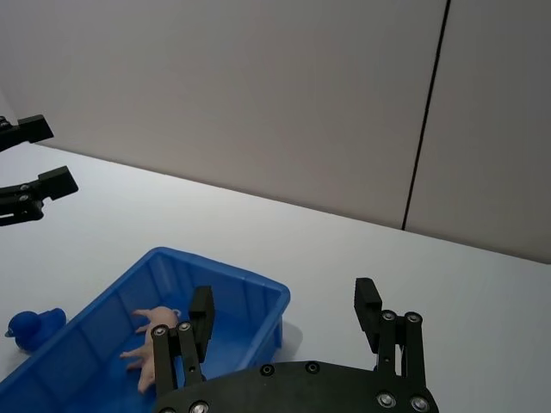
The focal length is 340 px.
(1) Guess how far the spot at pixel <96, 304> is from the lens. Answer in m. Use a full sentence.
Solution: The spot at pixel <96, 304> sits 0.332 m from the camera.
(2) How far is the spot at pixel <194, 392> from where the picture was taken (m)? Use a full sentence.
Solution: Measured from the camera, the spot at pixel <194, 392> is 0.106 m away.
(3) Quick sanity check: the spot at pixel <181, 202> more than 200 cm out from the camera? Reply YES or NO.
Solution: NO.
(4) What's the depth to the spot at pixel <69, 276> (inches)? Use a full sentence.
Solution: In camera coordinates, the spot at pixel <69, 276> has a depth of 18.8 in.
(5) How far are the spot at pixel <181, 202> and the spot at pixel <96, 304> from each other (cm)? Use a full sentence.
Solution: The distance separating the spot at pixel <181, 202> and the spot at pixel <96, 304> is roughly 29.7 cm.
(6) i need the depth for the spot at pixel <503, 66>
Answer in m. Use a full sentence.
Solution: Measured from the camera, the spot at pixel <503, 66> is 0.357 m away.
